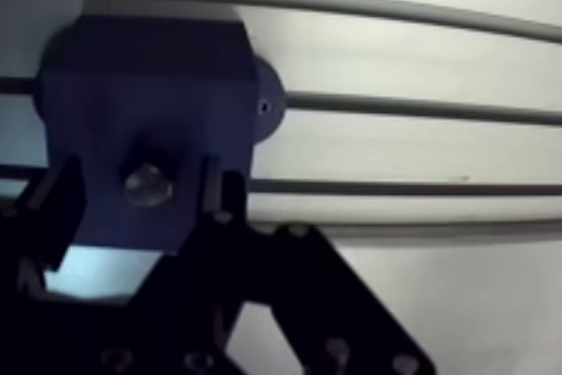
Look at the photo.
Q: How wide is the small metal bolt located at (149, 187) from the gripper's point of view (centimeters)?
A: About 1.6 centimeters, judging by the image.
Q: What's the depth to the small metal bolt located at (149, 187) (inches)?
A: Its depth is about 7.3 inches.
